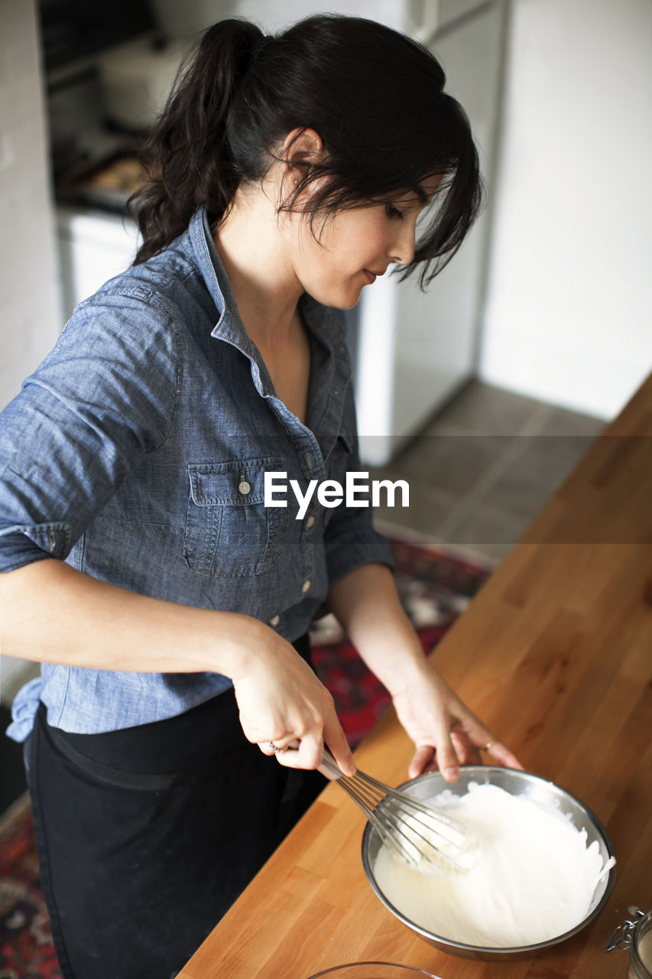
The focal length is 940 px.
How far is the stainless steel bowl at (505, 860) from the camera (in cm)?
83.3
